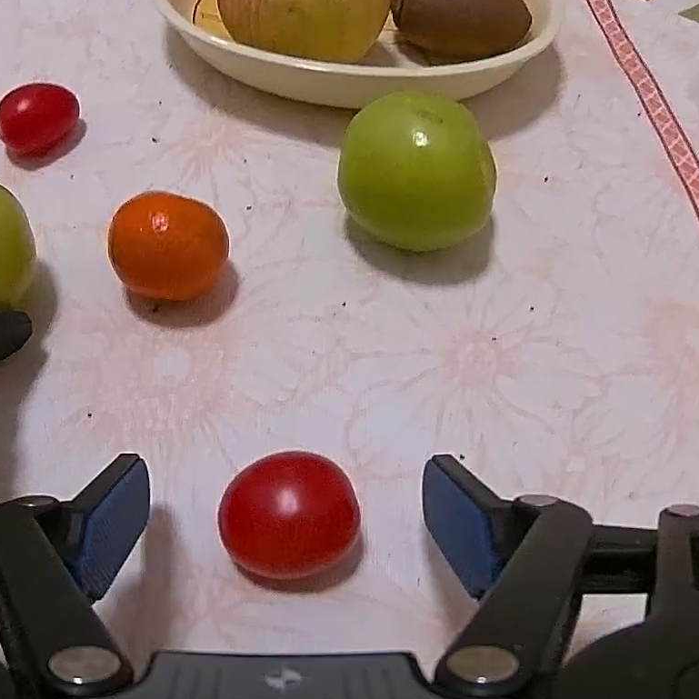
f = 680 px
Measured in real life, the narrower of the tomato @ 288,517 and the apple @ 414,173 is the tomato.
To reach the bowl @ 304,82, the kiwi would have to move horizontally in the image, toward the left.
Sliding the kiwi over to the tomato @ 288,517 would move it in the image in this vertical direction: down.
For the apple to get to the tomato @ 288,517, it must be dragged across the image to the left.
